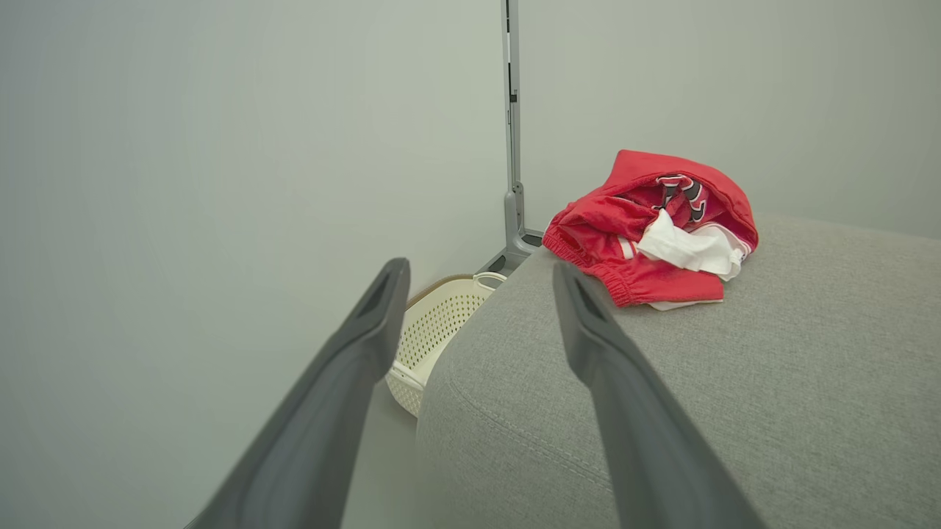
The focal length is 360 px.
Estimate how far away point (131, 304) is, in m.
0.38
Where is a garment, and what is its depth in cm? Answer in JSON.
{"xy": [596, 232], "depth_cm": 38.7}
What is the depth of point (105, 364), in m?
0.37
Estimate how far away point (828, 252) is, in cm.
38.0
